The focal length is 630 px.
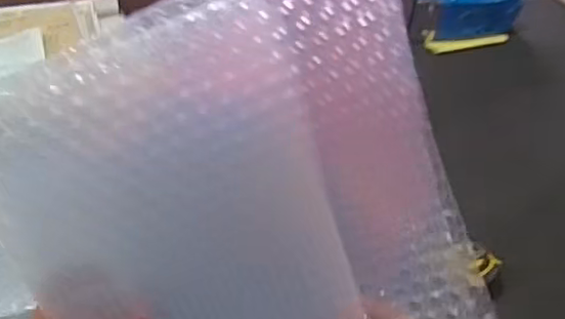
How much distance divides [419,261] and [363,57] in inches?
5.18

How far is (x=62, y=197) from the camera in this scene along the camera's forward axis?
1.017 feet

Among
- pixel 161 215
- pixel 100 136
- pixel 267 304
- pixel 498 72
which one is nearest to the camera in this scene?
pixel 100 136

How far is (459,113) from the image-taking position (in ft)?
2.994

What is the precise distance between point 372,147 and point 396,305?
0.107 metres

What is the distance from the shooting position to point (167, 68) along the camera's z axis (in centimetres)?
30.0

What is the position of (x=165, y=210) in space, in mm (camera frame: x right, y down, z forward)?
(-64, 28, 332)

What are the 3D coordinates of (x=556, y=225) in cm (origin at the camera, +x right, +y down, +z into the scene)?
(31.7, 8.0, 80.4)

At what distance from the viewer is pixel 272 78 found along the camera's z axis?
1.044 feet

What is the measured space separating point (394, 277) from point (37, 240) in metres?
0.214

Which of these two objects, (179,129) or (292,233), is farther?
(292,233)

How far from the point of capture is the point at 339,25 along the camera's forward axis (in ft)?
1.066

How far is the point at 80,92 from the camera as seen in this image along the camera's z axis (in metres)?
0.290

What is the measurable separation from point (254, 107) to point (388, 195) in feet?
0.343

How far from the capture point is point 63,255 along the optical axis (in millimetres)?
324

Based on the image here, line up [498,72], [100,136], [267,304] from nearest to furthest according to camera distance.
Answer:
1. [100,136]
2. [267,304]
3. [498,72]

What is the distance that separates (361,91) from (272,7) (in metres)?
0.070

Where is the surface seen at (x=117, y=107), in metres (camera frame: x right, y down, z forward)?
(-0.081, -0.026, 0.299)

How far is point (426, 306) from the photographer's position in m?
0.395

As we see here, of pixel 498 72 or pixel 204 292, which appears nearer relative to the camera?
pixel 204 292

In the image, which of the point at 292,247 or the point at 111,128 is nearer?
the point at 111,128

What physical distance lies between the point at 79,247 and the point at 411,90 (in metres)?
0.199

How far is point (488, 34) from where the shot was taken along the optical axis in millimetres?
929
